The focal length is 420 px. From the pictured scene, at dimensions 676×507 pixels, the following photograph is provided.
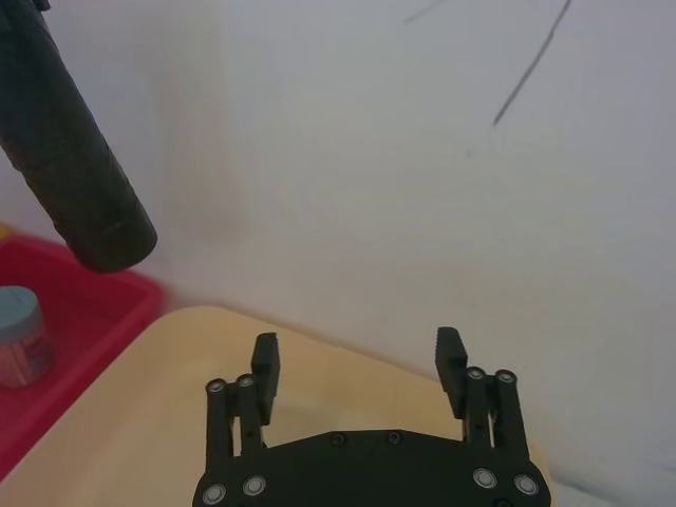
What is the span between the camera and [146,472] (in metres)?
0.319

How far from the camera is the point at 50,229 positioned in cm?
42.7

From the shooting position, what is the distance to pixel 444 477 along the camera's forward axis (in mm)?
99

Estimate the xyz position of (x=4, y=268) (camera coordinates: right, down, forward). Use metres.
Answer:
(-0.333, 0.015, 0.408)

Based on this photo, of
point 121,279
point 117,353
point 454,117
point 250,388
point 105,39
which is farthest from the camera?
point 121,279

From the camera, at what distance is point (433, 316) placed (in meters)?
0.335

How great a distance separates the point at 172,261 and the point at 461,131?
0.968ft

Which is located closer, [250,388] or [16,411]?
[250,388]

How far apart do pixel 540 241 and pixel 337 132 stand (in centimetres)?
15.6

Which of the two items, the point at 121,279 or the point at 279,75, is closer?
the point at 279,75

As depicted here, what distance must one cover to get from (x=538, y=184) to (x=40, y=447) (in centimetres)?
35.1

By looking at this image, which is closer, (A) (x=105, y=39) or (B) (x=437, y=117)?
(B) (x=437, y=117)

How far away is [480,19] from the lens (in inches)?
8.70

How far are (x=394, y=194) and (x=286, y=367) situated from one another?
0.197 m

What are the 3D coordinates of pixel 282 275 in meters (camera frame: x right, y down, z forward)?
(-0.051, 0.019, 0.369)

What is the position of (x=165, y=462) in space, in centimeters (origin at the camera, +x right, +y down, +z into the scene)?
(-14.0, 16.7, 32.9)

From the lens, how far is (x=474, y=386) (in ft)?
0.475

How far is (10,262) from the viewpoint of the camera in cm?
41.1

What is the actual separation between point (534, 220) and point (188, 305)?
33.5 cm

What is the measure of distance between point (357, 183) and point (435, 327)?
135mm

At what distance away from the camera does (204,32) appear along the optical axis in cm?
27.7

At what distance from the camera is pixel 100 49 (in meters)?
0.308

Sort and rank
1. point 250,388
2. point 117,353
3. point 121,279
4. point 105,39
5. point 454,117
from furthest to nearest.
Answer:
point 121,279 → point 117,353 → point 105,39 → point 454,117 → point 250,388
